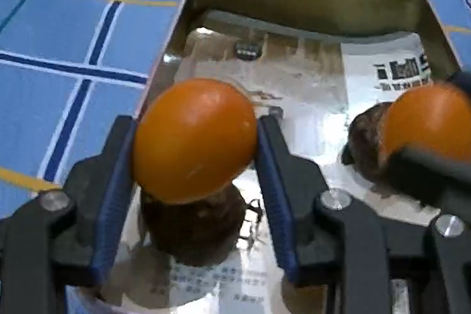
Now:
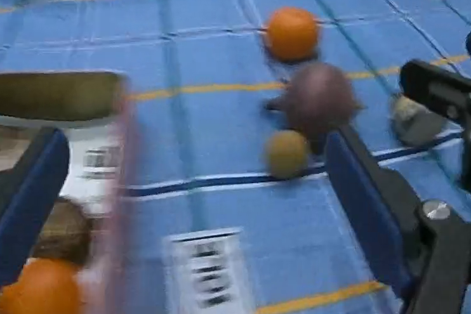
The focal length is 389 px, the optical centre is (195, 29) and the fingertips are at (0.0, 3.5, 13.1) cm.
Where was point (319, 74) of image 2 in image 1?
out of view
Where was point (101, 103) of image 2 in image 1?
[383, 21]
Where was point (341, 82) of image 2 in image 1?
out of view
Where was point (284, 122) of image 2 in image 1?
out of view
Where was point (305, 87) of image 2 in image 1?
out of view
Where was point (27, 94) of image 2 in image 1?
[293, 3]
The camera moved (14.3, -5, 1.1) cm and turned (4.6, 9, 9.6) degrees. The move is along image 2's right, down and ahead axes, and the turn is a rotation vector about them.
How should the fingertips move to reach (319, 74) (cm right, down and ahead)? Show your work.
In image 1: out of view, so can't triangulate
Depth by eye ≈ 21.5 cm
Right of the camera ≈ 7.2 cm
Down from the camera ≈ 2.6 cm
From the fingertips = (right, down, depth) − fingertips = (7.2, 2.6, 21.5) − (0.0, 3.5, 13.1) = (7.2, -0.9, 8.4) cm
Is that point where the fingertips would close? no
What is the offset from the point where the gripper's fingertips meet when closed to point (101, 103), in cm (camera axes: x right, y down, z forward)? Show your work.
In image 1: (383, 21)
Lens distortion: too large to triangulate
Depth by eye ≈ 23.9 cm
Right of the camera ≈ -5.9 cm
Down from the camera ≈ 4.7 cm
From the fingertips = (right, down, depth) − fingertips = (-5.9, 4.7, 23.9) − (0.0, 3.5, 13.1) = (-5.9, 1.2, 10.8) cm
Is that point where the fingertips would close? no
